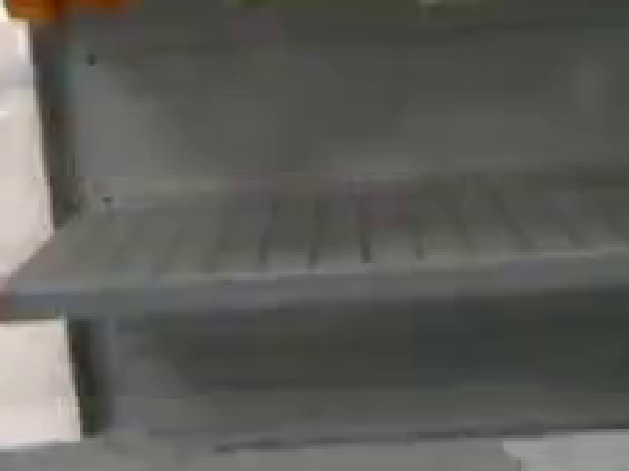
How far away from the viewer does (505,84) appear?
50.75 inches

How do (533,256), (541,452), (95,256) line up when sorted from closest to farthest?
(541,452), (533,256), (95,256)

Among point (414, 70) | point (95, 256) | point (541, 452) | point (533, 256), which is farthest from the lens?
point (414, 70)

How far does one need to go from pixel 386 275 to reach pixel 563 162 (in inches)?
18.66

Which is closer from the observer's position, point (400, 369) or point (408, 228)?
point (408, 228)

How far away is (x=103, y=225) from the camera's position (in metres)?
1.24

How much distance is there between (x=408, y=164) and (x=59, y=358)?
0.59 meters

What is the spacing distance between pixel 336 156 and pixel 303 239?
277 millimetres

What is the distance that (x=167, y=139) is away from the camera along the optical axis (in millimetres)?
1337

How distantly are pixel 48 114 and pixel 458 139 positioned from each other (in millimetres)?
585

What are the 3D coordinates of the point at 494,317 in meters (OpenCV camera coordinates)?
(0.263, 0.120, 1.331)

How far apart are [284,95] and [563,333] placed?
52.9cm

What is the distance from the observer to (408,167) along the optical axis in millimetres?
1327

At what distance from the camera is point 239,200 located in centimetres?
128.8

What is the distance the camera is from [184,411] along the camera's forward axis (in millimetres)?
1395

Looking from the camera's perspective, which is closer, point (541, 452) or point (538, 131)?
point (541, 452)

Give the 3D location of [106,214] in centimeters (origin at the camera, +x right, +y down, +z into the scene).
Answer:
(-28.8, -2.7, 128.8)

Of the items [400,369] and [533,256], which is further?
[400,369]

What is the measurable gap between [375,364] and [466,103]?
0.40 m

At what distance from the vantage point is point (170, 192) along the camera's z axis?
4.434 ft

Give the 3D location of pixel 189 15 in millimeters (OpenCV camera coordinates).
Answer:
(-171, -300, 1295)

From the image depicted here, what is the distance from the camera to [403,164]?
1.33 metres

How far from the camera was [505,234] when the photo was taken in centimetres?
103.3
